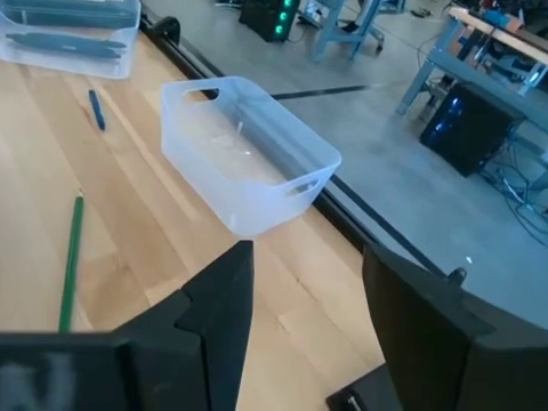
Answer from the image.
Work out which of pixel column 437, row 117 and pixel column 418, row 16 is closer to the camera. pixel column 437, row 117
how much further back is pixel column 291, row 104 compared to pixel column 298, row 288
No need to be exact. 2.2 m
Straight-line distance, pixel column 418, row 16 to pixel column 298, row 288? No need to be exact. 5.8 m
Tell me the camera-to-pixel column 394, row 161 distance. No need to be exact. 2.5 m
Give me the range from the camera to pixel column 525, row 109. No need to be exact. 2.5 m
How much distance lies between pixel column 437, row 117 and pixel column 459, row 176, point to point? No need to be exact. 0.5 m
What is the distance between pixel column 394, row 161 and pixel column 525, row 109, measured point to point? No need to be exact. 1.0 m
